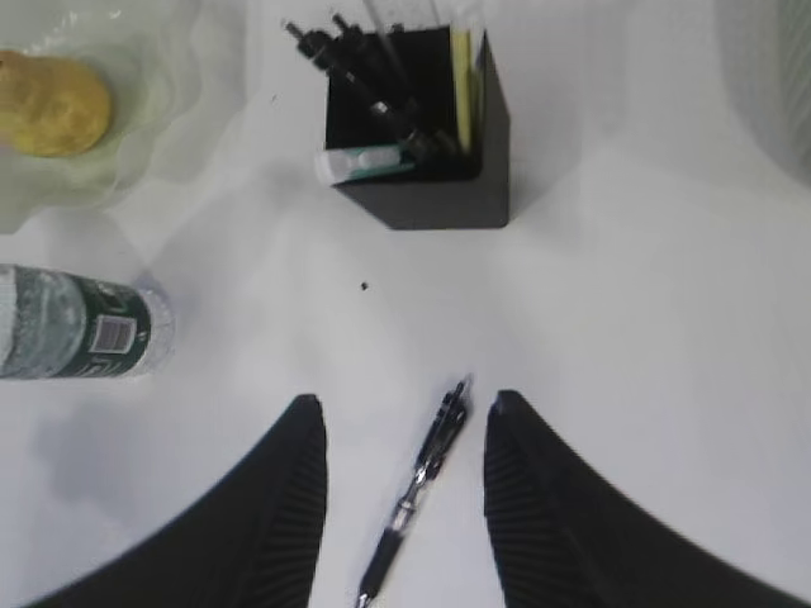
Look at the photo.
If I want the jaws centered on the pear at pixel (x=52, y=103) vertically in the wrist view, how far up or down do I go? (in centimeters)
Up 1.1 centimeters
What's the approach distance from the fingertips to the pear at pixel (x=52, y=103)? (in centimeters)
31.4 centimeters
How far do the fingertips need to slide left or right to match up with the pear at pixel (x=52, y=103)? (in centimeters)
Left 21.5 centimeters
